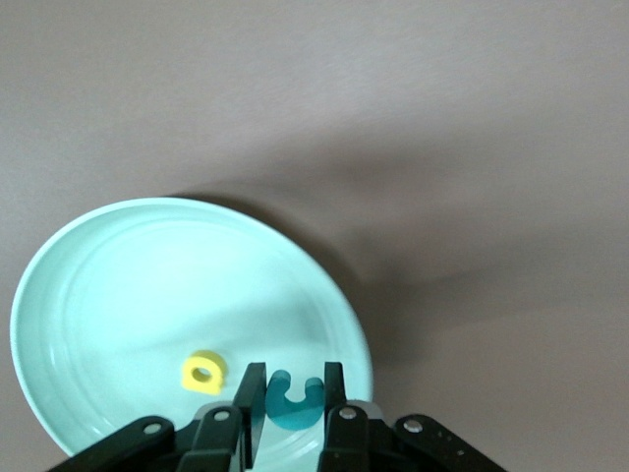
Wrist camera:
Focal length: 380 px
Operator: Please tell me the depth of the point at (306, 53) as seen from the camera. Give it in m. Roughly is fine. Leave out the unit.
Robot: 0.18
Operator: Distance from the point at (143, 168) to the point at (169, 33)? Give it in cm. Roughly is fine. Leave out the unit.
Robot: 7
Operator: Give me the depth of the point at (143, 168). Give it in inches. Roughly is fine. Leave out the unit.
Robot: 8
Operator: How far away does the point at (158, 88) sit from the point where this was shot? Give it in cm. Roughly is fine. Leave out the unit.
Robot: 19
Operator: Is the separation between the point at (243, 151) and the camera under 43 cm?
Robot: yep
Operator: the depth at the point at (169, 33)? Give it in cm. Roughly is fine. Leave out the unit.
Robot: 18
